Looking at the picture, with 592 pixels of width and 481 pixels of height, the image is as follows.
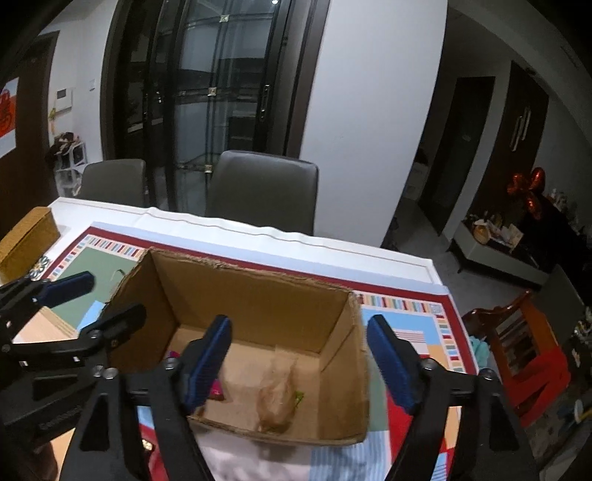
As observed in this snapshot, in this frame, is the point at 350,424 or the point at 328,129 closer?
the point at 350,424

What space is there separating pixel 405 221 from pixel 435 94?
2108 mm

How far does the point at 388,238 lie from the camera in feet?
6.745

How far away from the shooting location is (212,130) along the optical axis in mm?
1170

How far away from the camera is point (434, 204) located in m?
2.631

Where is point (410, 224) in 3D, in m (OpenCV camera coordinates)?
(1.311, -0.363, 2.459)

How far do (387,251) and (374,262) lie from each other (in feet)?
0.228

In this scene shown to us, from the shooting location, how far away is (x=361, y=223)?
4.280 feet

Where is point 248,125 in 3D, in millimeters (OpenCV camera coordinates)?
(-291, -740, 1142)

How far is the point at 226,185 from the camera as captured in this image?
2.446 feet

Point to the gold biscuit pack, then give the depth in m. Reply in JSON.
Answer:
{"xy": [278, 392], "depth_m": 0.225}

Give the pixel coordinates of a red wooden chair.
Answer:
(518, 354)

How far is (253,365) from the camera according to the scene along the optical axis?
0.280 m

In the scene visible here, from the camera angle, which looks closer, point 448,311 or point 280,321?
point 280,321

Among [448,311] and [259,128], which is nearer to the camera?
[448,311]

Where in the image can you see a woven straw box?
[29,236]

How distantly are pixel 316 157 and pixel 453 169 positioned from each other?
217.5cm

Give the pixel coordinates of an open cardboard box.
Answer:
(240, 266)

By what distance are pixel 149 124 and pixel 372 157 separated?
4.959 ft

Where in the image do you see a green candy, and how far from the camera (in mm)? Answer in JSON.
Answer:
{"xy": [298, 397], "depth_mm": 248}

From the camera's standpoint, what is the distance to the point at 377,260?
20.92 inches

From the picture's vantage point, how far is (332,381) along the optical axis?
22.6 cm
